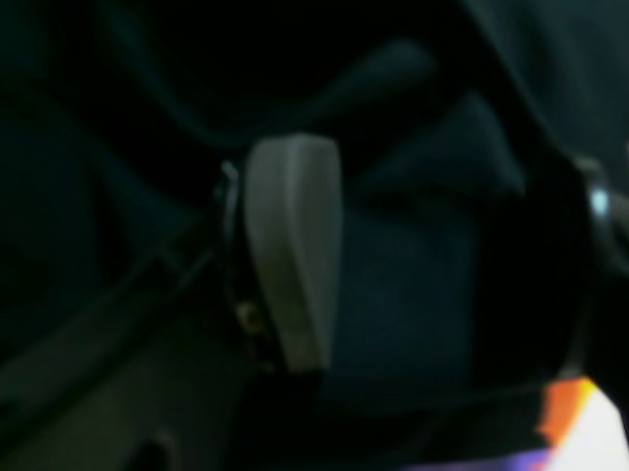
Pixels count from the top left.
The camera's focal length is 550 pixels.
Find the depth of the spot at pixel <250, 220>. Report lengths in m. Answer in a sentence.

The spot at pixel <250, 220> is at a depth of 0.088 m.

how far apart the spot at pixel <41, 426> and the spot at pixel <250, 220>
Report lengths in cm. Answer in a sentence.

From the spot at pixel <41, 426> to the spot at pixel <250, 220> it is 3.9 cm.

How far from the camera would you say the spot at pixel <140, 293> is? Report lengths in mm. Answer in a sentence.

In this image, the depth of the spot at pixel <140, 293> is roughly 81 mm.

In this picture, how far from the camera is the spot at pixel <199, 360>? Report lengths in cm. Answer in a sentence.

The spot at pixel <199, 360> appears at a camera distance of 8.5 cm.

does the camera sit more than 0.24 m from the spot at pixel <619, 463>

No.

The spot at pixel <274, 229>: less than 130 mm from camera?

Yes.

